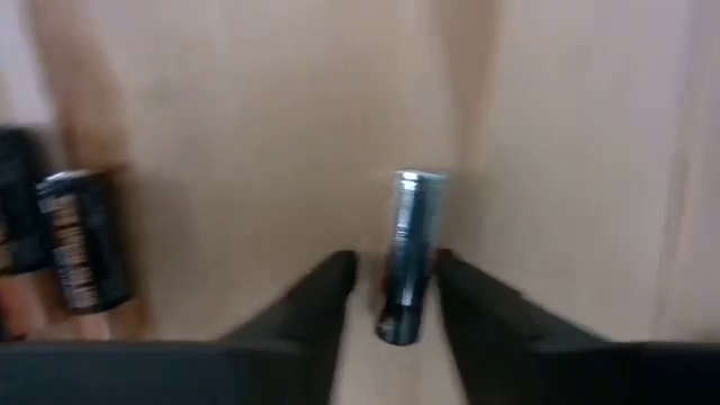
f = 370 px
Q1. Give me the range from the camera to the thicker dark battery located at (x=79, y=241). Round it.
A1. 8 centimeters

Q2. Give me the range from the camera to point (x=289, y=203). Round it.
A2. 9 centimeters

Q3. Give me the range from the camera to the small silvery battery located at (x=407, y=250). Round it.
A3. 9 centimeters

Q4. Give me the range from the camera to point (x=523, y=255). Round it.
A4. 10 centimeters

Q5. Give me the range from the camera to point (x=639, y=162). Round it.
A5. 10 centimeters

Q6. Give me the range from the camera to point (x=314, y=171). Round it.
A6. 9 centimeters

